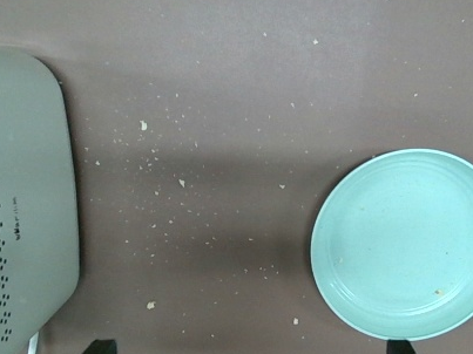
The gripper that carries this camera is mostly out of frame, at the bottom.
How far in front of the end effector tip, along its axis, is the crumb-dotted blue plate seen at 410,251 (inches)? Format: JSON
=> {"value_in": 11.9}
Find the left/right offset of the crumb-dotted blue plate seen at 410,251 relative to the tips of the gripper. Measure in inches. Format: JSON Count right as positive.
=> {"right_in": 5.6}
